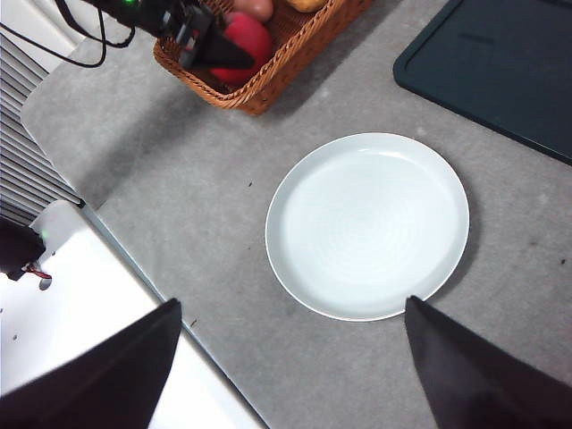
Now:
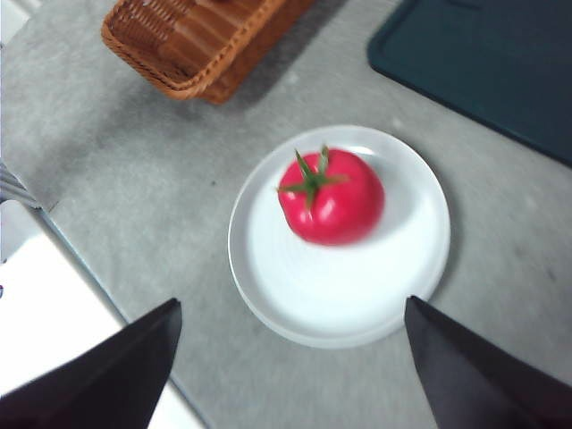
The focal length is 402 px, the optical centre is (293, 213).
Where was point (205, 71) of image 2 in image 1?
[249, 84]
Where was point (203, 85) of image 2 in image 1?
[246, 96]
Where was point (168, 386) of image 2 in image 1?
[206, 364]
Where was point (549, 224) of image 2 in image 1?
[560, 218]
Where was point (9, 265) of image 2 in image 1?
[57, 258]
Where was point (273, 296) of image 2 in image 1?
[306, 281]
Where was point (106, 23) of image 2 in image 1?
[159, 43]
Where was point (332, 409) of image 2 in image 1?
[361, 383]
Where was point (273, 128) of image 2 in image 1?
[306, 136]
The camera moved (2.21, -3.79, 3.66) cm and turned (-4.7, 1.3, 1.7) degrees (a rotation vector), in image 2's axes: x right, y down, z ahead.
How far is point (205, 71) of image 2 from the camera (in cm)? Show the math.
Same point in image 1: (249, 84)
Lens distortion: small
Without the rotation = (249, 84) rotated by (4.7, -1.3, -1.7) degrees = (234, 48)
Disparity in x = 234 − 205 = 29 px
Pixels from centre = 234 − 293 = -59 px
Depth = (focal length × move right − pixels from centre × move ahead) / disparity = (402 × 2.21 − (-59) × 3.66) / 29 = (888.42 − (-215.94)) / 29 = 1104.36 / 29 = 38.1 cm
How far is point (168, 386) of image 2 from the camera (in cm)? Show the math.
Same point in image 1: (206, 364)
Lens distortion: small
Without the rotation = (206, 364) rotated by (4.7, -1.3, -1.7) degrees = (203, 331)
Disparity in y = 331 − 386 = -55 px
Pixels from centre = 331 − 213 = 118 px
Depth = (focal length × move down − pixels from centre × move ahead) / disparity = (402 × (-3.79) − 118 × 3.66) / (-55) = (-1523.58 − 431.88) / (-55) = -1955.46 / (-55) = 35.6 cm
